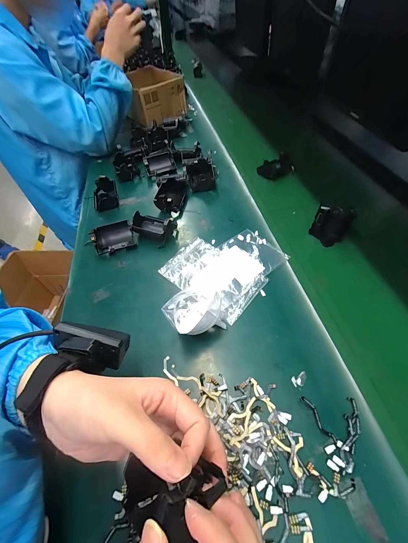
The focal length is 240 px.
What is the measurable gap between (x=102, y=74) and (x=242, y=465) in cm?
87.4

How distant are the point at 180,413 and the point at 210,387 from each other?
106 mm

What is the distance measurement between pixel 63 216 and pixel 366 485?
956 millimetres

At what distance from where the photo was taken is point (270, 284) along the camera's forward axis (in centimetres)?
36.4

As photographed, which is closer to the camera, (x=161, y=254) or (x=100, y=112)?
(x=161, y=254)

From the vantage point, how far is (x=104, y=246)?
1.454 feet

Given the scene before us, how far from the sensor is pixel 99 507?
22.6 cm

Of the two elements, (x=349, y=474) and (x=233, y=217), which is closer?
(x=349, y=474)

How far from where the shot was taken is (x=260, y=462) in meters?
0.238

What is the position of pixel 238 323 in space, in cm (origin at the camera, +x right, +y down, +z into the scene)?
(4.8, 7.3, 33.3)

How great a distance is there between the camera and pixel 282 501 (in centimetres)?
22.2

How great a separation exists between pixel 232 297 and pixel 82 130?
1.966 feet

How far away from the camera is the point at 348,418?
0.836ft

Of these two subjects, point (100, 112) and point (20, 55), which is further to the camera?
point (100, 112)

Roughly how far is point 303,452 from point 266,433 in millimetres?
38

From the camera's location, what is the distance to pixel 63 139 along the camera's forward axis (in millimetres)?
652

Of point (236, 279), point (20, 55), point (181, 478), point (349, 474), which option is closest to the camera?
point (181, 478)

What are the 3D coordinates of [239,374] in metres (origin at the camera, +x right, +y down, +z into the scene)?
(0.043, 0.125, 0.291)

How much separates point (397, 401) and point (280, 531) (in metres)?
0.190

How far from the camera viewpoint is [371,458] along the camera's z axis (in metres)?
0.236

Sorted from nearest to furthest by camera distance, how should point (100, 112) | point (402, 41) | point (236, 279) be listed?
point (236, 279), point (402, 41), point (100, 112)

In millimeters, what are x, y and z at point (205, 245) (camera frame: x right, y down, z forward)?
(3, -46, 421)

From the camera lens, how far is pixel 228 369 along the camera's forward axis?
0.972 feet
